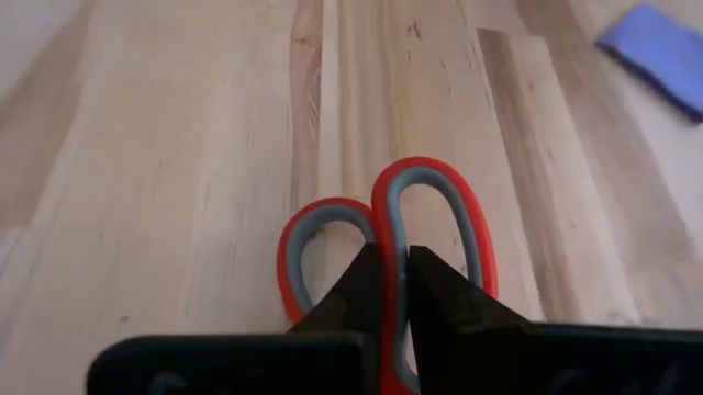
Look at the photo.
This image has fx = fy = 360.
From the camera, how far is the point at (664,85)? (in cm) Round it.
It's roughly 21 cm from the lens.

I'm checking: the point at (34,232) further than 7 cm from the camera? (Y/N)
Y.

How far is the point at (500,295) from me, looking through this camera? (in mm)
That's 137 mm.

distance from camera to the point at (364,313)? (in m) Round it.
Roughly 0.06 m from the viewpoint.

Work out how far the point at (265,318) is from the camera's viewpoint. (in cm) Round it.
I'd say 12 cm.

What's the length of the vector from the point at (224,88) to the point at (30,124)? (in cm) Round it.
I get 7 cm.

